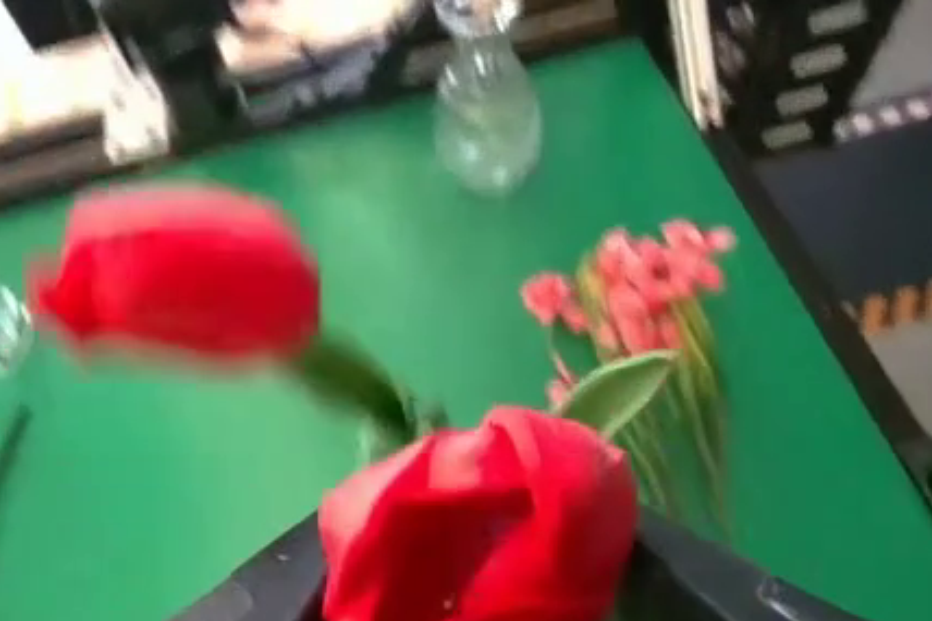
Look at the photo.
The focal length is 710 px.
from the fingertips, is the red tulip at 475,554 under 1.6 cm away nope
